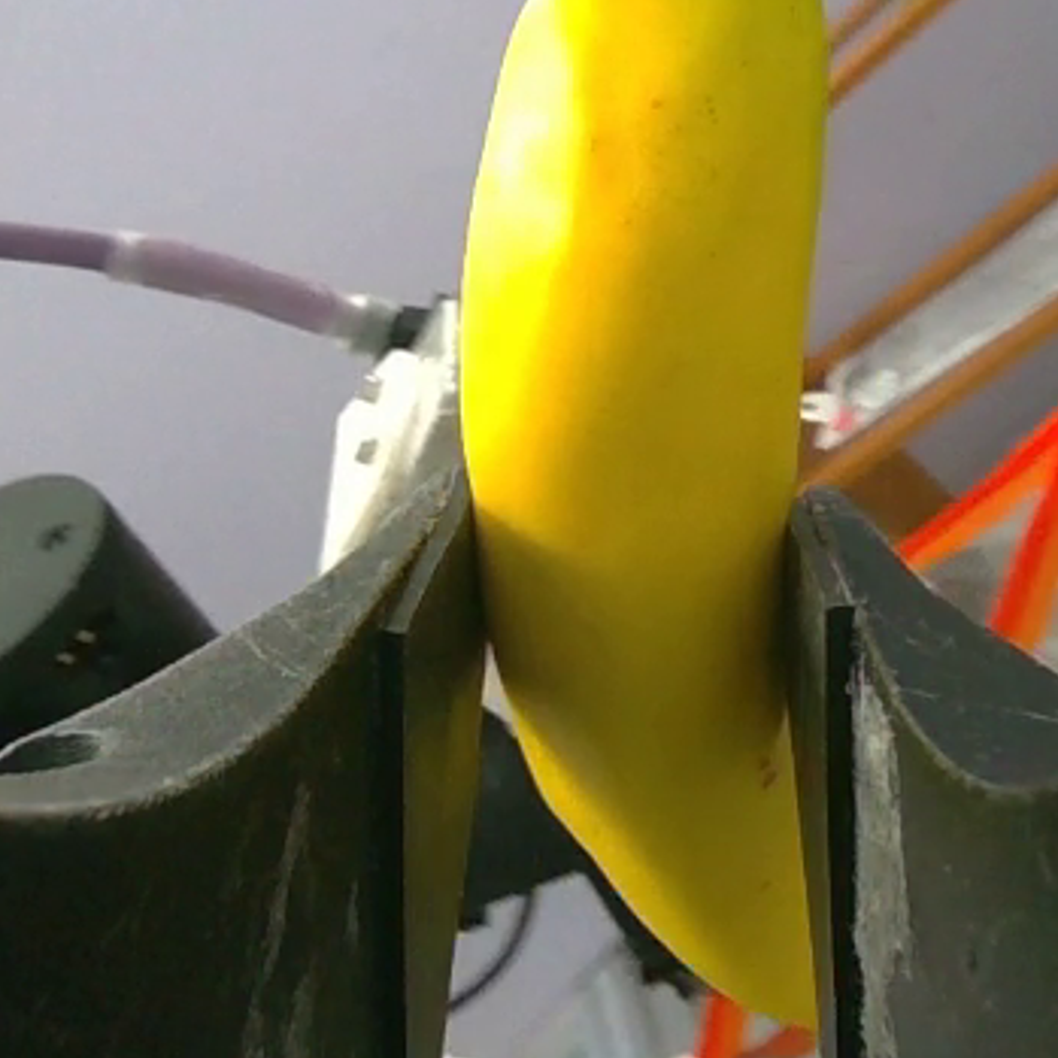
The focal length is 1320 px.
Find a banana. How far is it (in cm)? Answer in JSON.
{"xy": [647, 189], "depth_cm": 11.2}
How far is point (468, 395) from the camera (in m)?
0.125
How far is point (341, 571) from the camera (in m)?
0.112
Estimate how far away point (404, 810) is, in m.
0.097
